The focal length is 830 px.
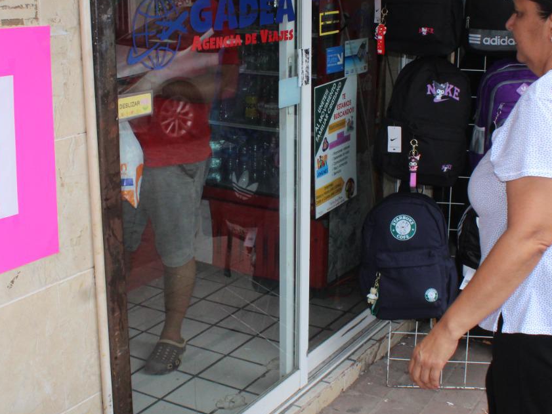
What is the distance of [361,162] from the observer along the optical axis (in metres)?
4.22

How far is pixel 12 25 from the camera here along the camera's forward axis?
194 centimetres

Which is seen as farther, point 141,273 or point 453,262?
point 453,262

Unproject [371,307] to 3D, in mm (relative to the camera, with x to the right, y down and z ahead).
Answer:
(418, 440, 3683)

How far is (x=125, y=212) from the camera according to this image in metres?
2.83

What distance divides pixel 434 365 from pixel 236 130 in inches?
62.5

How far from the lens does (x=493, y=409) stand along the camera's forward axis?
7.94 ft

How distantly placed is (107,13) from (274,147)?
51.5 inches

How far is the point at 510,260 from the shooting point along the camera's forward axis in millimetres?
1954

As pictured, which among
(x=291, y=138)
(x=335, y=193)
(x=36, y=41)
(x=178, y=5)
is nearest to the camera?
(x=36, y=41)

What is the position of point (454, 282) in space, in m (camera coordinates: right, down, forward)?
(0.78, 0.33, 3.67)

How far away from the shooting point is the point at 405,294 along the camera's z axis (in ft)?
11.9

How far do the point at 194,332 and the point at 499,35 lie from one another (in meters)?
1.81

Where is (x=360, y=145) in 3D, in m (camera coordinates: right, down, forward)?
(0.43, -0.31, 4.16)

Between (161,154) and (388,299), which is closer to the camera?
(161,154)

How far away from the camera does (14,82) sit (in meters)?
1.95

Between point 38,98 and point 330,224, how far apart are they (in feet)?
7.47

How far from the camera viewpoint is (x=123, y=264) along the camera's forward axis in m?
2.41

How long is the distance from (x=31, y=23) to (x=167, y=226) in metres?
1.30

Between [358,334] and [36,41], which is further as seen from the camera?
[358,334]

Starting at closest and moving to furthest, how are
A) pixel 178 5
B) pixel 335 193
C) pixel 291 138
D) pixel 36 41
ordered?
1. pixel 36 41
2. pixel 178 5
3. pixel 291 138
4. pixel 335 193

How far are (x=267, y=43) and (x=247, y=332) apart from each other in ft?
4.09

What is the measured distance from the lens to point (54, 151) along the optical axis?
6.90 ft
